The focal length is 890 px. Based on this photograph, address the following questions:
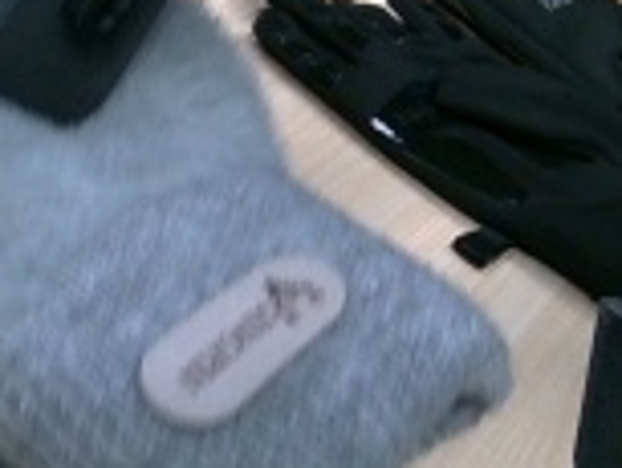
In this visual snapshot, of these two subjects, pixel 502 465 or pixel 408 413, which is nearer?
pixel 408 413

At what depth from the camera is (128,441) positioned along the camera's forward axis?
0.118 meters

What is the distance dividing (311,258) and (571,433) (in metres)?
0.140

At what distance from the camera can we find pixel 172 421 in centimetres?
11.9

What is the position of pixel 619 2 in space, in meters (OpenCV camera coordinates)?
(0.142, -0.108, 0.442)

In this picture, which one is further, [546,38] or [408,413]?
[546,38]

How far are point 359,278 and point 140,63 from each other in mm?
56

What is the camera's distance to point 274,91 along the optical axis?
1.173 ft

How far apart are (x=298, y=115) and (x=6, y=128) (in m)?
0.213

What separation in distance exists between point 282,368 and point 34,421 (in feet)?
0.119

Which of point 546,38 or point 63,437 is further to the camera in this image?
point 546,38

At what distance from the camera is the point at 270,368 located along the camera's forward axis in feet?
0.417

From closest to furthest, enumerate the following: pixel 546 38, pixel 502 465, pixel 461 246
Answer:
1. pixel 502 465
2. pixel 461 246
3. pixel 546 38

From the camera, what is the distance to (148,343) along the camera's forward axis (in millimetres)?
126

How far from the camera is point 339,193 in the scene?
0.315 metres

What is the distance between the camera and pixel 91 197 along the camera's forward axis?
0.461 ft

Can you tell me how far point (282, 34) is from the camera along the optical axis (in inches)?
14.70

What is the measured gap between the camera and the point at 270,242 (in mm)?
143

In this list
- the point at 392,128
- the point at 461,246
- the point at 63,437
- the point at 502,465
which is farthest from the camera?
the point at 392,128

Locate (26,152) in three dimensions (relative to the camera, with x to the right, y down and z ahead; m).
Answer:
(-0.046, -0.013, 0.140)

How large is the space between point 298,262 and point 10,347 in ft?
0.153

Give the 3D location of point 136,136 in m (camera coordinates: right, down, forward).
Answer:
(-0.030, -0.017, 0.150)
